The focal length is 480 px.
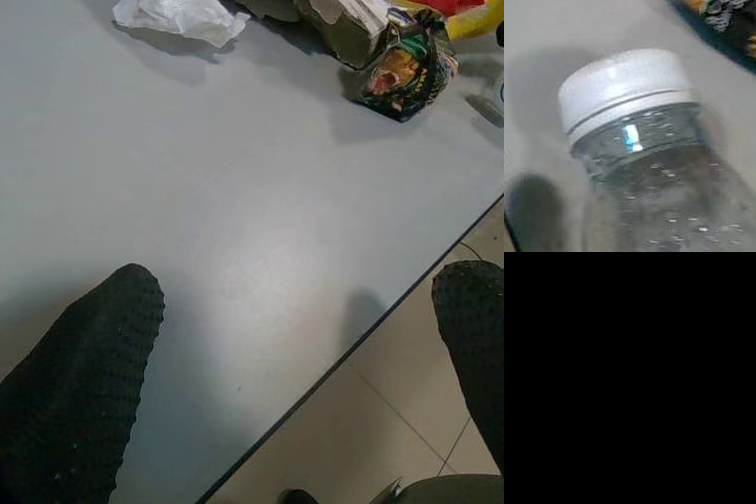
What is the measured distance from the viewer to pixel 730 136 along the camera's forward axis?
0.442ft

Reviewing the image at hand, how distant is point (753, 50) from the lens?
13.5cm

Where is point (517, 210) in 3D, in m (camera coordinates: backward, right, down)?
(-0.120, -0.028, 0.021)

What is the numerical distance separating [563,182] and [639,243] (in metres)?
0.04

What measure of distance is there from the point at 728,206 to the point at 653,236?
0.067ft

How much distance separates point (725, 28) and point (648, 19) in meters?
0.02

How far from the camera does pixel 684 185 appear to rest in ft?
0.31

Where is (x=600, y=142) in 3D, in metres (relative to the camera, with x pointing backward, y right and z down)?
(-0.104, -0.007, 0.003)

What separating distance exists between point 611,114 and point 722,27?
0.05 metres

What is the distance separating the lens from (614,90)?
98mm

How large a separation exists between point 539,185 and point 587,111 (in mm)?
30

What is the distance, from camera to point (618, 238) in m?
0.10

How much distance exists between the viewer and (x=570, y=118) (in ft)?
0.35

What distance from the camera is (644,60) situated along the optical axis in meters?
0.10

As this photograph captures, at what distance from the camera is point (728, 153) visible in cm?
13.4

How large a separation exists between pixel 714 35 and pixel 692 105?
0.152ft

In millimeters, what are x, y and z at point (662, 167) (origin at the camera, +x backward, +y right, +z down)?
(-99, 6, 8)

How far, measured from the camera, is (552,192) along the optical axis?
0.12 metres

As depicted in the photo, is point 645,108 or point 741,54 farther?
point 741,54
